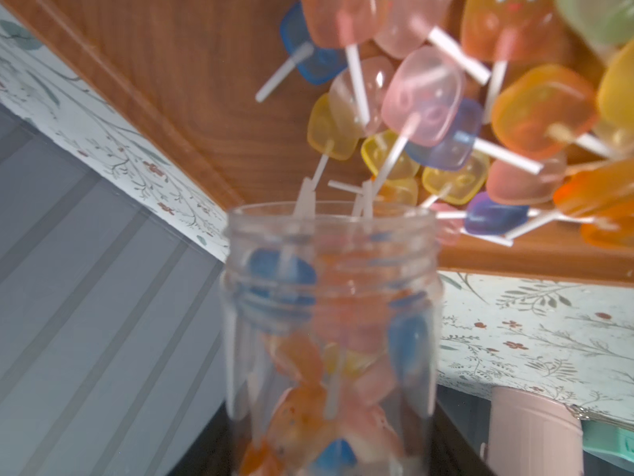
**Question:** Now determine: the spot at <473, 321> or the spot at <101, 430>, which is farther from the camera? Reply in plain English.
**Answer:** The spot at <101, 430> lies farther out.

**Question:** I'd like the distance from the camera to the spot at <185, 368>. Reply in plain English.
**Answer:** Close to 0.351 metres.

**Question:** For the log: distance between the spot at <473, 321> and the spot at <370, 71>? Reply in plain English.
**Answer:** It's about 0.214 metres.

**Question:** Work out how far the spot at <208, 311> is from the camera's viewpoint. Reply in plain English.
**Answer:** The spot at <208, 311> sits about 0.374 metres away.

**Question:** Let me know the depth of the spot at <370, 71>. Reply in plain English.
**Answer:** Somewhere near 0.080 metres.

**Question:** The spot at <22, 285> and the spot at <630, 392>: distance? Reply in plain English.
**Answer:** ~0.535 metres

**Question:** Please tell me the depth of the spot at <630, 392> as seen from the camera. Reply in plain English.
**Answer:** 0.214 metres.

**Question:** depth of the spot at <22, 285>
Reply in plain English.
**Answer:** The spot at <22, 285> sits about 0.249 metres away.

